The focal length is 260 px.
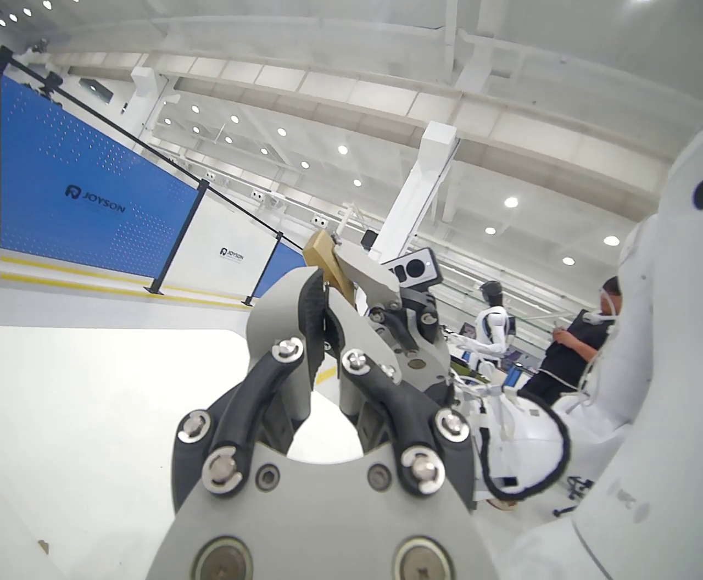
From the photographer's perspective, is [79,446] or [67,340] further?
[67,340]

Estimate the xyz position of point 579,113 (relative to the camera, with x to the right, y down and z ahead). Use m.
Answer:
(3.035, -2.202, 2.934)

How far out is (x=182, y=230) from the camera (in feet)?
7.86

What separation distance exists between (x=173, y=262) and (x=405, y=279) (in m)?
2.75

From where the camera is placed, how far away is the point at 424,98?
368.7 centimetres

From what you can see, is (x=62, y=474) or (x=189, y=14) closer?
(x=62, y=474)

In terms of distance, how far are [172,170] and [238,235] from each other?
0.96m

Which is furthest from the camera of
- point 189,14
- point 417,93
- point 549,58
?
point 189,14

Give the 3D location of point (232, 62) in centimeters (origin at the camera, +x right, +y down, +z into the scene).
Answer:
(-196.4, -451.9, 487.0)

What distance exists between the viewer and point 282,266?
4054 millimetres

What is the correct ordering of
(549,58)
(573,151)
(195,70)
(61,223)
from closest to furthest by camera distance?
(61,223)
(549,58)
(573,151)
(195,70)

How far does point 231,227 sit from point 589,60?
13.913ft

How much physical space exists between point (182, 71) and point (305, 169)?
10.785ft

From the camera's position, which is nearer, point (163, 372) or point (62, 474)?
point (62, 474)

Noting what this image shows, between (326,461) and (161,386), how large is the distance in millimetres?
312

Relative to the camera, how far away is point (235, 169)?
6681 millimetres

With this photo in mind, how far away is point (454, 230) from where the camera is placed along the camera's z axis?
5.89 metres

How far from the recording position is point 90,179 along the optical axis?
1.63m

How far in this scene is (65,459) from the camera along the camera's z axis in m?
0.24

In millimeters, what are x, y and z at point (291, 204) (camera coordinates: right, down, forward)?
(-1041, -2225, 6533)

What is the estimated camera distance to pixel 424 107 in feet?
12.08

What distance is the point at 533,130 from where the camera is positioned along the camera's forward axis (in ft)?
10.60

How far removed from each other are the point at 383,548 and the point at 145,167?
99.88 inches
